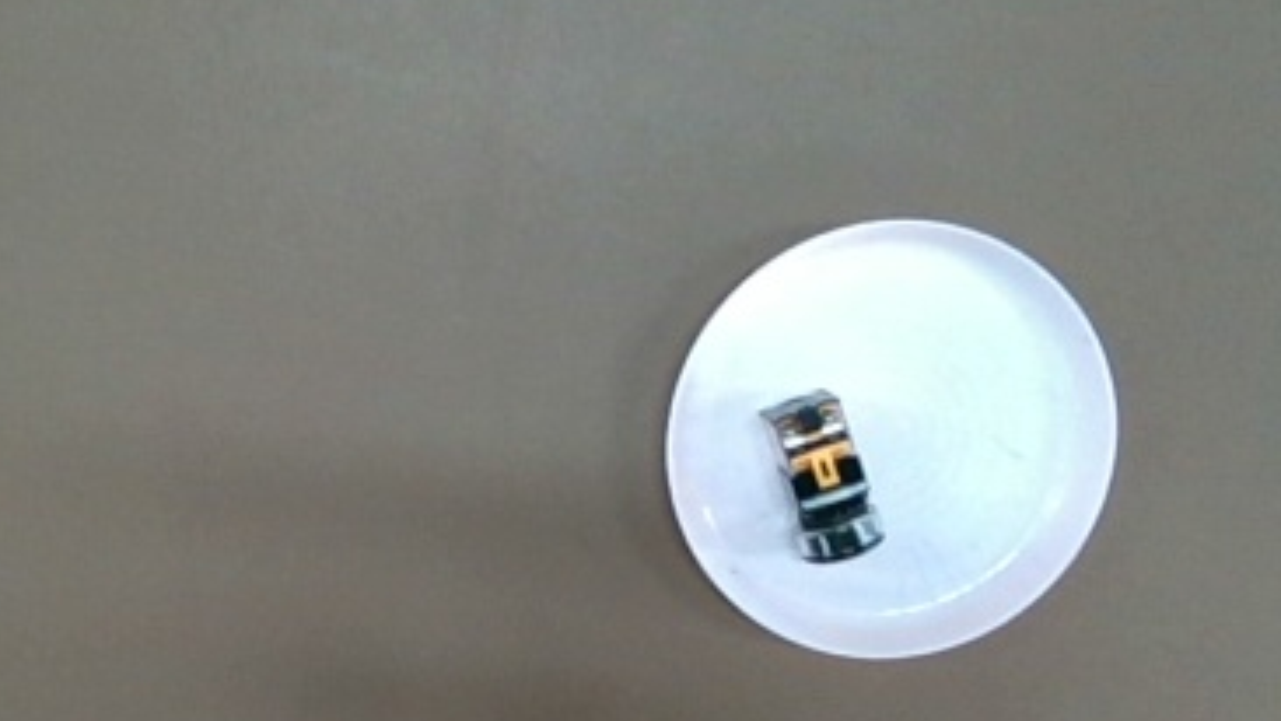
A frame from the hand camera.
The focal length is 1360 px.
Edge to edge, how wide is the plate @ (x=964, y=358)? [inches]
7.3 in
